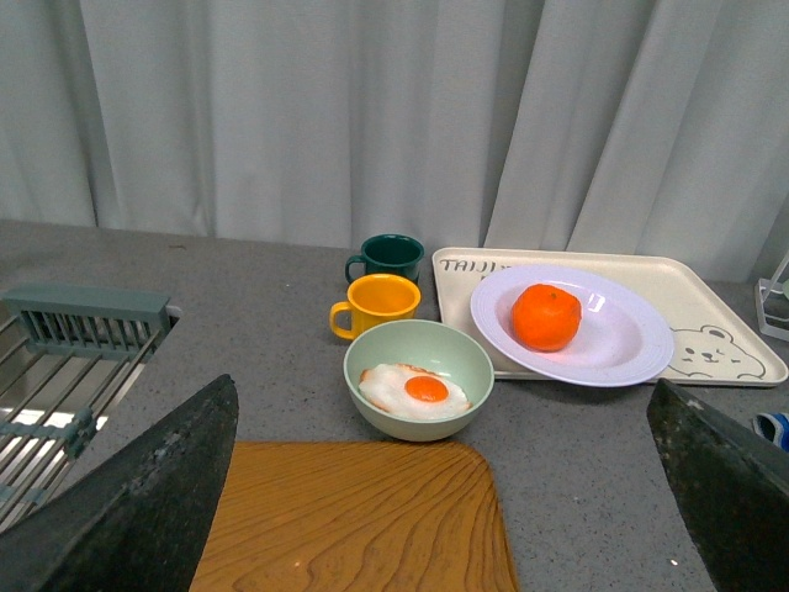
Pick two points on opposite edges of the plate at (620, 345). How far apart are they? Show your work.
Real size: about 22.3 cm
Edges: (471, 298), (672, 353)
Apparent size = sqrt((672 - 471)^2 + (353 - 298)^2) = 208 px
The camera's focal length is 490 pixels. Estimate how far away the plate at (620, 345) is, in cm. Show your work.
Distance = focal length * real size / apparent size = 490 * 22.3 / 208 = 52.5 cm
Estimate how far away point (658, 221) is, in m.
0.696
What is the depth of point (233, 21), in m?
0.580
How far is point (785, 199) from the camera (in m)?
0.661
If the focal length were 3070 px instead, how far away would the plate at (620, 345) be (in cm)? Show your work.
Distance = focal length * real size / apparent size = 3070 * 22.3 / 208 = 329.1 cm
